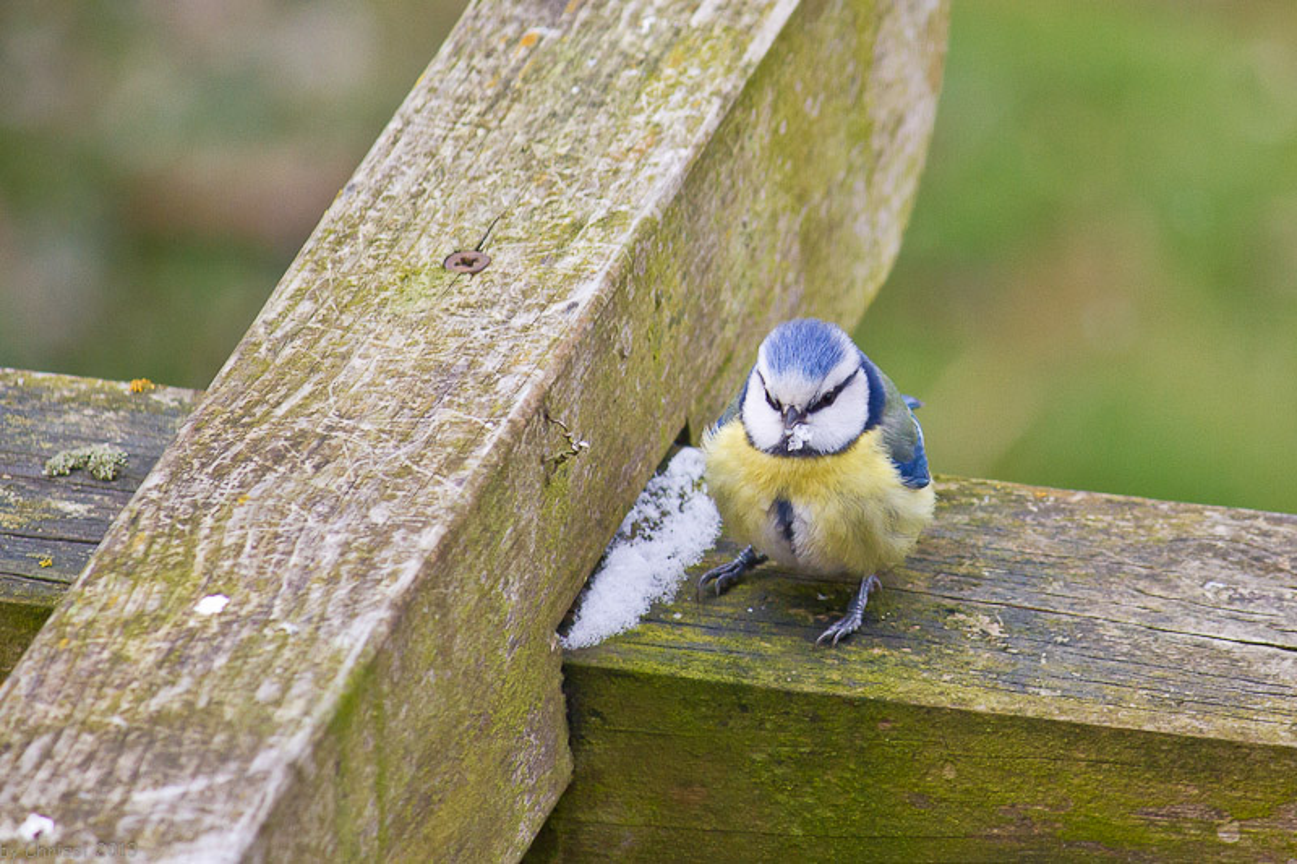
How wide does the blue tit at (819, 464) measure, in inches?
Roughly 2.1 in.
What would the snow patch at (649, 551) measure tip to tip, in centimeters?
Roughly 4.8 cm.
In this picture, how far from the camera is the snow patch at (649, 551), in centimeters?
Roughly 46.4 cm.
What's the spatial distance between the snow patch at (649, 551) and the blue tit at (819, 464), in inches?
Roughly 3.7 in.
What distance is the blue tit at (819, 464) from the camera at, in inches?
Roughly 21.4 in.
